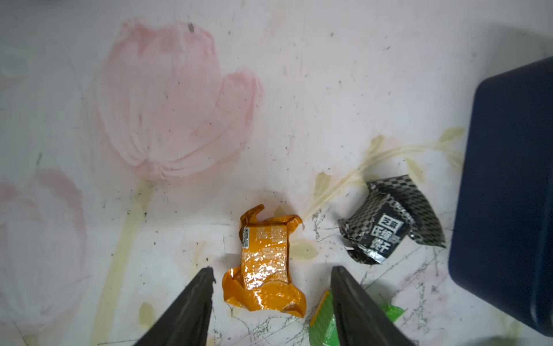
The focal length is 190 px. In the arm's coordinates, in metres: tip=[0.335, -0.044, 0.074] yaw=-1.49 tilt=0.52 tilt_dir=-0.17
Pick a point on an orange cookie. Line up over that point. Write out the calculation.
Orange cookie: at (265, 263)
Where the gripper would land: (264, 248)
Offset right in the image ≈ 0.001 m
Offset up in the image ≈ -0.010 m
Image right, in the arm's axes = (cos(yaw), sin(yaw)) = (cos(-1.49), sin(-1.49)) = (0.081, -0.997)
Image up, in the arm's axes = (-sin(yaw), cos(yaw)) = (0.997, 0.081)
Move = offset right * image right + offset up * image up = 0.001 * (0.081, -0.997) + (-0.010) * (0.997, 0.081) = (-0.010, -0.002) m
New position = tip + move = (0.335, -0.044) + (-0.010, -0.002) = (0.325, -0.046) m
Distance to move = sqrt((-0.010)^2 + (-0.002)^2) = 0.010 m
Lined up before the move (within 0.02 m)? 0.010 < 0.02, so yes
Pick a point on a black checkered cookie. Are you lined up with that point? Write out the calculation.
Black checkered cookie: at (388, 227)
Where the gripper would land: (264, 248)
Offset right in the image ≈ 0.093 m
Offset up in the image ≈ 0.010 m
Image right, in the arm's axes = (cos(yaw), sin(yaw)) = (cos(-1.49), sin(-1.49)) = (0.081, -0.997)
Image up, in the arm's axes = (-sin(yaw), cos(yaw)) = (0.997, 0.081)
Move = offset right * image right + offset up * image up = 0.093 * (0.081, -0.997) + 0.010 * (0.997, 0.081) = (0.018, -0.092) m
New position = tip + move = (0.335, -0.044) + (0.018, -0.092) = (0.353, -0.136) m
Distance to move = sqrt(0.018^2 + (-0.092)^2) = 0.094 m
Lined up (within 0.02 m)? 0.094 >= 0.02, so no
